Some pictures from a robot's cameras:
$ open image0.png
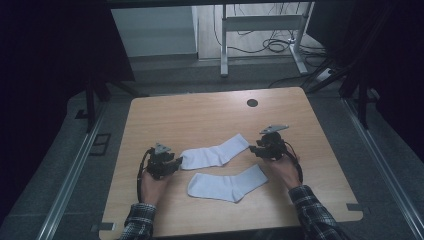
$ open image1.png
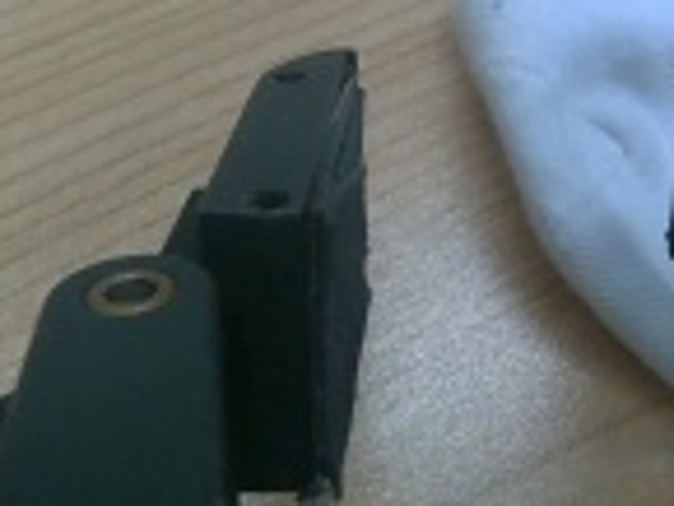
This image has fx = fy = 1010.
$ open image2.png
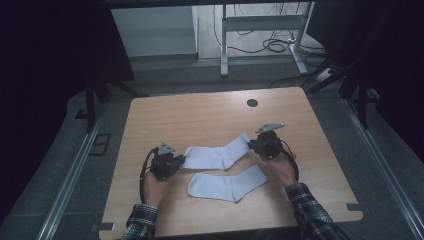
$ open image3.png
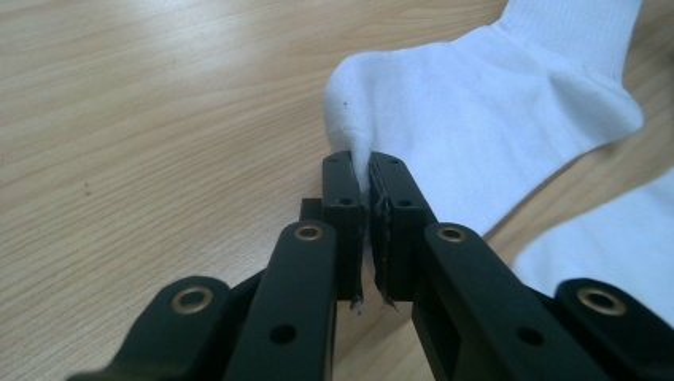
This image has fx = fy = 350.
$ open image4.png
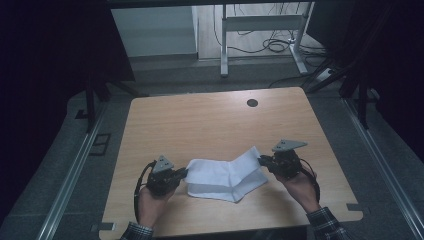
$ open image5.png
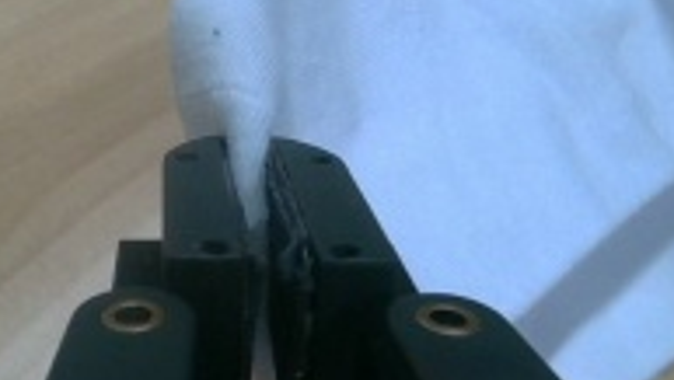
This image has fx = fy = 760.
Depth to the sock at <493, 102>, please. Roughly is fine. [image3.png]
about 17cm
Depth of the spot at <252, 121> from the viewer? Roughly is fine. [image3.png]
about 16cm
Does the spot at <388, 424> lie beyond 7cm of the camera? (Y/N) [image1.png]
Y
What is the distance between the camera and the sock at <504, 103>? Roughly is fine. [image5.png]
about 17cm
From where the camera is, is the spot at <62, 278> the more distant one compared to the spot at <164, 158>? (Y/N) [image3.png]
N
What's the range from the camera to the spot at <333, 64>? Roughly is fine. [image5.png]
about 15cm
